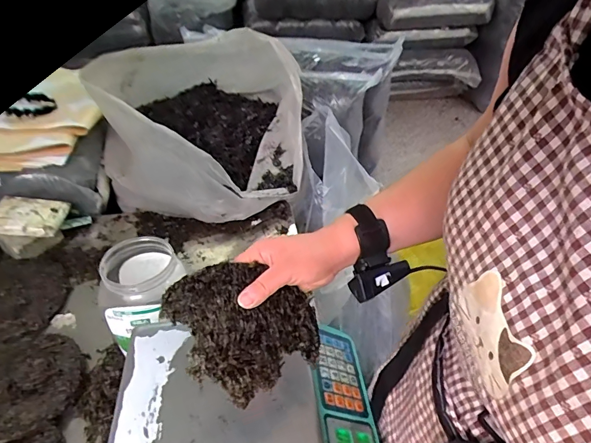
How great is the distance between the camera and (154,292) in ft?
1.972

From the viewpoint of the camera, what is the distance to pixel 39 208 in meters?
0.900

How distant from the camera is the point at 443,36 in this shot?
2564 millimetres

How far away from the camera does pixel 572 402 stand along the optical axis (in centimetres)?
18.4

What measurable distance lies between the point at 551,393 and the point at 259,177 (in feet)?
2.902

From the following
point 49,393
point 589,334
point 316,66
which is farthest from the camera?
point 316,66

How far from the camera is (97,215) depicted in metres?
1.012

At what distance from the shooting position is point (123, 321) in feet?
2.014

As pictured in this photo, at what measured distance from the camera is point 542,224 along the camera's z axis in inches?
8.63

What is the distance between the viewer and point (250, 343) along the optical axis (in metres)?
0.417

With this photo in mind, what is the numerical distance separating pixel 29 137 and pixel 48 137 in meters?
0.049

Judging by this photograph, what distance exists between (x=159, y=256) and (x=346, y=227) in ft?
1.234

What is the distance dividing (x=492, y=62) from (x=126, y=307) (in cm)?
268.4

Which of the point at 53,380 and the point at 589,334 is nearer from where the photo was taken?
the point at 589,334

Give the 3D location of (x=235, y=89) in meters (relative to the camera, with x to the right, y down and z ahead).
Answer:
(-0.205, -0.453, 1.391)

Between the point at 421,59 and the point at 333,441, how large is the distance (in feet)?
8.536

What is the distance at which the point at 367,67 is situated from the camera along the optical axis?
54.18 inches

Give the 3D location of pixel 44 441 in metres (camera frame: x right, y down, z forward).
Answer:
(-0.369, 0.323, 0.597)

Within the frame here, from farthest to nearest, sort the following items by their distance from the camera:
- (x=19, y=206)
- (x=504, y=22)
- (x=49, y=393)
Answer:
(x=504, y=22) → (x=19, y=206) → (x=49, y=393)

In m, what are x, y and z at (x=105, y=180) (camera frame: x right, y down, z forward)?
(-0.481, -0.103, 1.032)

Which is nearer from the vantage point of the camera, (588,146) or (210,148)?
(588,146)

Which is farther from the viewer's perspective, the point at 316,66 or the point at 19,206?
the point at 316,66

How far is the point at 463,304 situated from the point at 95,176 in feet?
3.219
